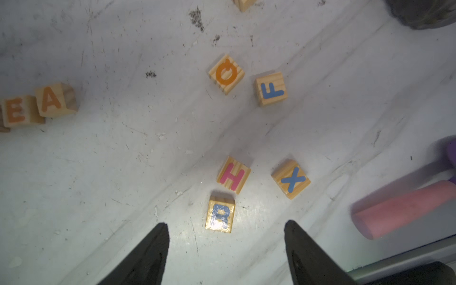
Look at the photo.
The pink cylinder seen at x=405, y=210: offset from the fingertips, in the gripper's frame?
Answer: 18.8 centimeters to the right, 5.0 centimeters down, 5.8 centimeters forward.
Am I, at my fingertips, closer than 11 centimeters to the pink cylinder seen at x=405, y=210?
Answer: No.
